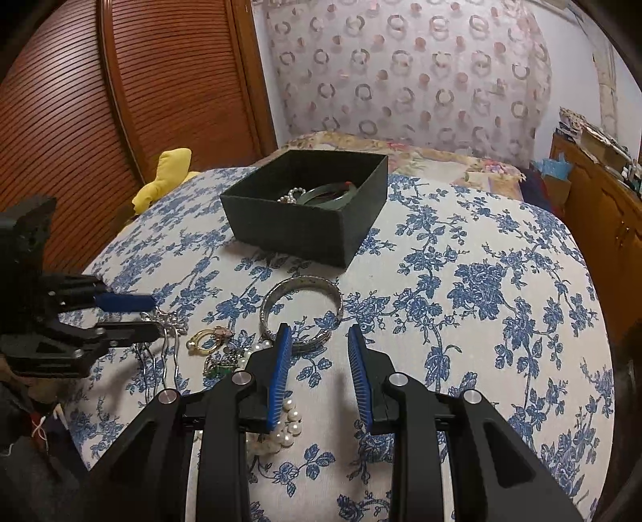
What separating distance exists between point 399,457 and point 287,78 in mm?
2441

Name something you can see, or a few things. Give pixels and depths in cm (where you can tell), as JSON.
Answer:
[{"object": "wooden shutter door", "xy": [120, 100]}, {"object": "yellow cushion", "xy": [165, 177], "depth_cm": 56.8}, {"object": "cuff bracelet", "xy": [301, 309]}, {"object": "pearls", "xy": [281, 430]}]

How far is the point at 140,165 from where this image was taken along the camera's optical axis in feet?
2.231

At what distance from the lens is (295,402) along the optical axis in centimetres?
13.3

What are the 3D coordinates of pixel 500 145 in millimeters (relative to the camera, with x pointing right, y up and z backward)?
(1422, 985, -1364)

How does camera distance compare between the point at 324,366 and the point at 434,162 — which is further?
the point at 434,162

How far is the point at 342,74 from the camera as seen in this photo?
153.4 cm

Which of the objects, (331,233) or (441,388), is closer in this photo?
(441,388)

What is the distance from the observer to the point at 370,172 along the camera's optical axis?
0.838 ft

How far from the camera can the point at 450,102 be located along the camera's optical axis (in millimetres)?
1353

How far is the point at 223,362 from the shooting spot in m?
0.156

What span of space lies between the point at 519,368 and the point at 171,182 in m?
0.809

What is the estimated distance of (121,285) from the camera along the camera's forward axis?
0.773ft

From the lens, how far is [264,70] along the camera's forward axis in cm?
163.3

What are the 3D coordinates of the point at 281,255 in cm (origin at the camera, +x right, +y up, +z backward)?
(-3.6, 1.5, -23.0)

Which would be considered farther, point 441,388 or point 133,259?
point 133,259

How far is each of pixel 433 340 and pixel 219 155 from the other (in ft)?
4.029

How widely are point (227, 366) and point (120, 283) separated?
0.213 metres
